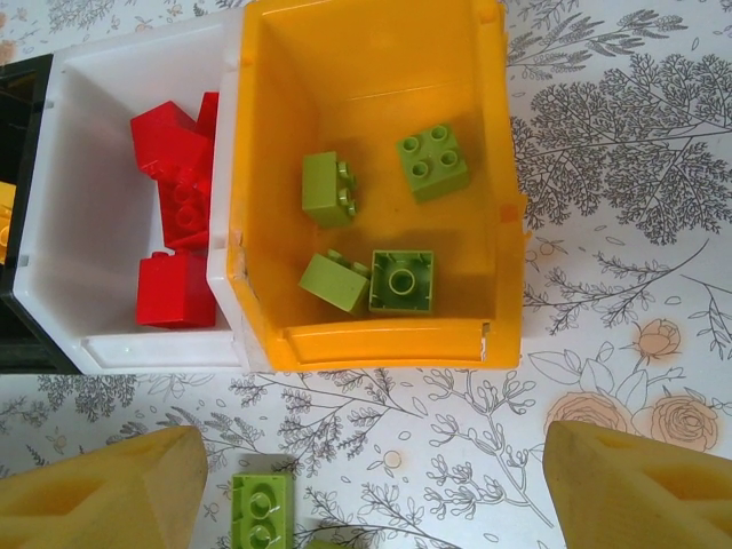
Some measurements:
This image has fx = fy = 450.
> On screen, must the orange rectangular bin at pixel <347, 77> move down or up to reach the green lego at pixel <432, 162>?
down
> Is a 120 mm forward movement of the gripper going to undershoot the orange rectangular bin at pixel <347, 77> with the fingertips? Answer yes or no.
yes
> After a forward step of 400 mm, would the gripper's fingertips sit short of the green lego at pixel <432, 162>? Answer yes or no.
no
> Which lateral direction should the end effector move to line up with the orange rectangular bin at pixel <347, 77>?
left
> In the frame, is the green lego at pixel <432, 162> right or left of the jaws?
right
